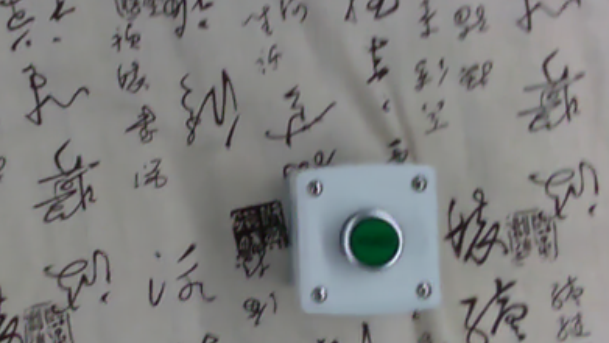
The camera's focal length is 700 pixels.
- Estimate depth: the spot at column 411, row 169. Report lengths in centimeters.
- approx. 36.1 centimeters
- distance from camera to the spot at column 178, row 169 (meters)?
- approx. 0.414 meters
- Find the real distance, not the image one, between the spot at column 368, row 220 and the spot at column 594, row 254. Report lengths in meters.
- approx. 0.174 meters
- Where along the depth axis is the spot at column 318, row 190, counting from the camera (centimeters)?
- approx. 35.5 centimeters
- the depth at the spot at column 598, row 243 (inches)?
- approx. 17.4 inches
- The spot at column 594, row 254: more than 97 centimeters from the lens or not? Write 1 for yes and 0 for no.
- 0
